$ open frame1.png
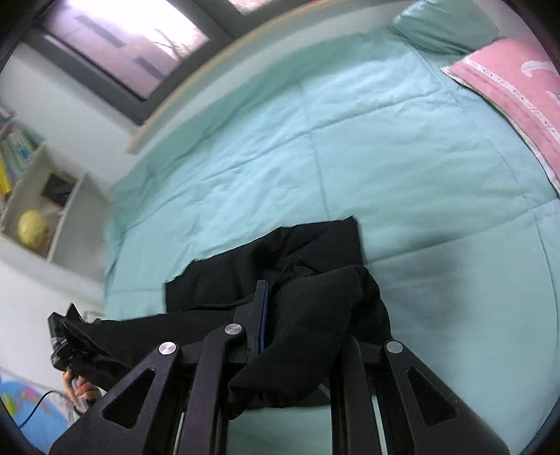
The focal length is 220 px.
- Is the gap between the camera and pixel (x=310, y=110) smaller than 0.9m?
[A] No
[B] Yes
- B
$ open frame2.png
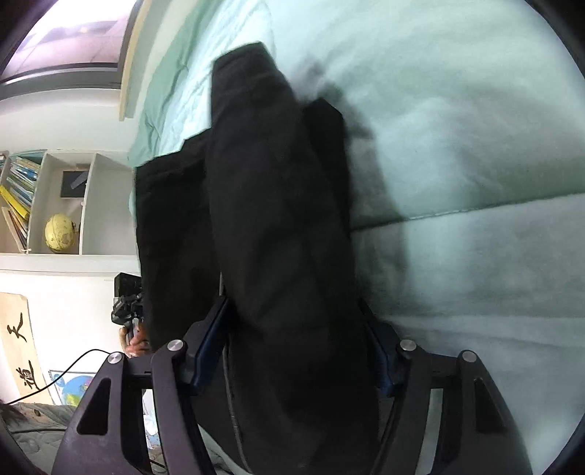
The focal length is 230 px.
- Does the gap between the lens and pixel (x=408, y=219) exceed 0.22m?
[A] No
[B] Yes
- A
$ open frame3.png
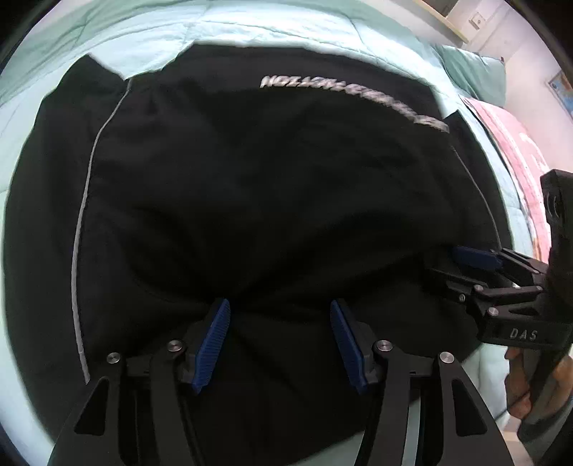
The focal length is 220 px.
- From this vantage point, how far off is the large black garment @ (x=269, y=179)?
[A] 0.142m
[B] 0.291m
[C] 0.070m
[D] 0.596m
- A
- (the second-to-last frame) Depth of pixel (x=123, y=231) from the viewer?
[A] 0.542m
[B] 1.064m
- B
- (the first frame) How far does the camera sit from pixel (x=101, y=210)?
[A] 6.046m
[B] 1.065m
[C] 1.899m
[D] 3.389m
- B
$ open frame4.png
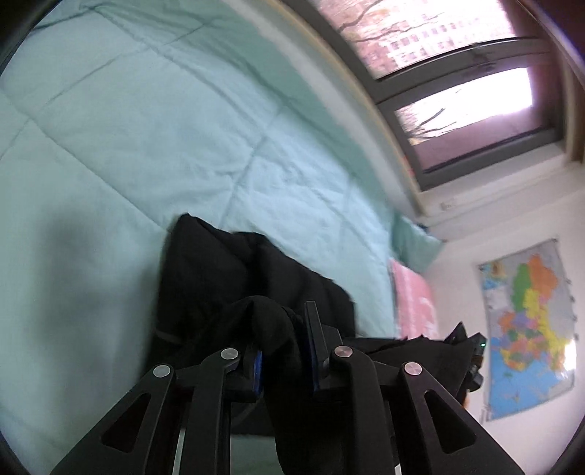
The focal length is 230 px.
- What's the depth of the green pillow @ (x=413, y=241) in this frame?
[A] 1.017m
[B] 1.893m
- A
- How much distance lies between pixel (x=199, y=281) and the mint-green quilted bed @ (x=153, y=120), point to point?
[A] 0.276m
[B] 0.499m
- A
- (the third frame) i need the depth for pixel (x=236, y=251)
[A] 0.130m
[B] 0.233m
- A
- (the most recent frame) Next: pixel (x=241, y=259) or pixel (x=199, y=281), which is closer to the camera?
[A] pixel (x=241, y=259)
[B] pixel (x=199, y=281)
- B
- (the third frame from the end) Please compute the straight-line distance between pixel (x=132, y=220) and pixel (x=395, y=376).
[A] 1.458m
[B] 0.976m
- A
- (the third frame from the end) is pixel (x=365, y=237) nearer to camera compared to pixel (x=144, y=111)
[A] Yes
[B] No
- A
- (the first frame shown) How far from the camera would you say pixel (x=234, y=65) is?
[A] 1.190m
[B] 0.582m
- B
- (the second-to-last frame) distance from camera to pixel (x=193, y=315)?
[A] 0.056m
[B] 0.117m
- B
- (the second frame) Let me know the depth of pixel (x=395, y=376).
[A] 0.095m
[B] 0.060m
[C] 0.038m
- B
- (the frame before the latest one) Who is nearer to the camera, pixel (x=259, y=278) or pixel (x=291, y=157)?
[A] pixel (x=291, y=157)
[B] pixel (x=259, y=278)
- B
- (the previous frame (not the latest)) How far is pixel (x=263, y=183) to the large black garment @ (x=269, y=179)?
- 0.005m.
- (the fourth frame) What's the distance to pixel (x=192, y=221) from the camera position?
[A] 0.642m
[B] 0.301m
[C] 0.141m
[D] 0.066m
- B
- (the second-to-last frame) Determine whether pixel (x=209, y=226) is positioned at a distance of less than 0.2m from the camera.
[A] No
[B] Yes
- B
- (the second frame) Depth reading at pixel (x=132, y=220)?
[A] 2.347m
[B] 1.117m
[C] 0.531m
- B
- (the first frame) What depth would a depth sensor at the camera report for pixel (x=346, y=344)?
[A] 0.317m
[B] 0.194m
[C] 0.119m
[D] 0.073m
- D
